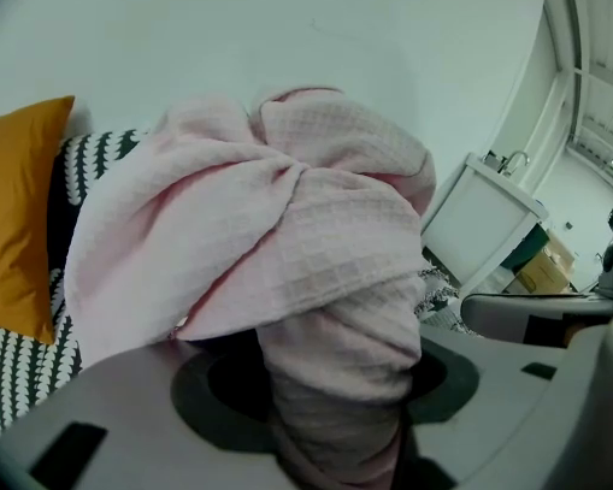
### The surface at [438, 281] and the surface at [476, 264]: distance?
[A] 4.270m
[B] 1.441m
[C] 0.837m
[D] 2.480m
C

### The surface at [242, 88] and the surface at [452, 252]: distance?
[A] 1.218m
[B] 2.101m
A

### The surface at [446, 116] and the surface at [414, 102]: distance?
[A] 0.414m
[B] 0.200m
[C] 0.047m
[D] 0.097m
B

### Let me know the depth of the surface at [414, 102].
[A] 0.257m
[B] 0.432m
B

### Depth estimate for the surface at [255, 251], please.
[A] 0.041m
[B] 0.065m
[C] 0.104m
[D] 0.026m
B

